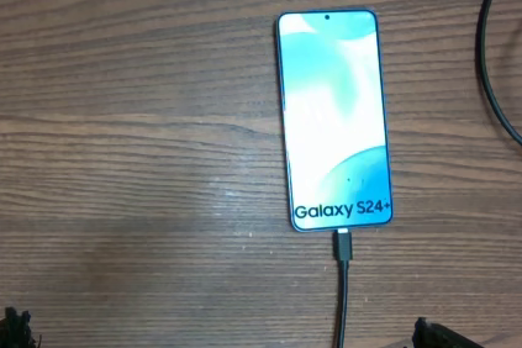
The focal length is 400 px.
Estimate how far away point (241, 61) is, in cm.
29.2
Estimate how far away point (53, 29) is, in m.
0.281
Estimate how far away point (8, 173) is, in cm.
27.6
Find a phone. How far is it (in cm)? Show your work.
Pixel: (328, 38)
Opposite edges: (325, 11), (343, 227)
Size in pixels = √((343 − 325)² + (227 − 11)²) = 217 px
True size ≈ 15.7 cm
Distance from the camera = focal length × true size ÷ size in pixels = 400 × 15.7 ÷ 217 = 28.9 cm
